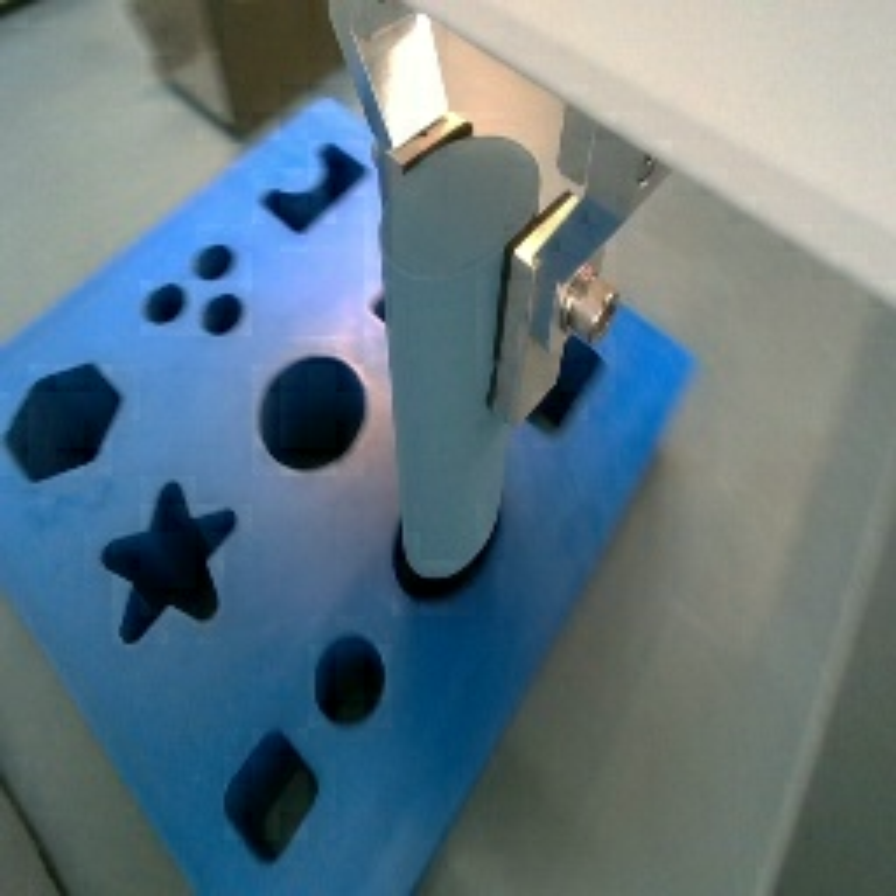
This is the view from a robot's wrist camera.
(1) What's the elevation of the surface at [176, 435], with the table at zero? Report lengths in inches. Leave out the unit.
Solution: 1.9
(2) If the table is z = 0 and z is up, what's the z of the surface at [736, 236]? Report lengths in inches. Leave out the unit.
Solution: 0.0
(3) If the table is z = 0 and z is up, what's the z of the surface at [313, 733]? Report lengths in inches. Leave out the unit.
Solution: 1.9
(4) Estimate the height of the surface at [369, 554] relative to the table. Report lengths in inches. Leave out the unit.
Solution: 1.9
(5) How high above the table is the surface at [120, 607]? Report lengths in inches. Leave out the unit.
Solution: 1.9
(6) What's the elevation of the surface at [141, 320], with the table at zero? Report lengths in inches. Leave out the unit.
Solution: 1.9
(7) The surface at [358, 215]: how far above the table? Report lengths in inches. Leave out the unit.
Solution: 1.9
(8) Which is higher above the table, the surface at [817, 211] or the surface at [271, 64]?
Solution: surface at [817, 211]
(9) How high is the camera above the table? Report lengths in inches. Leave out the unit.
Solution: 8.9
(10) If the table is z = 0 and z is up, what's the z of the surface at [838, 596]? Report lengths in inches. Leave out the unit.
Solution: 0.0
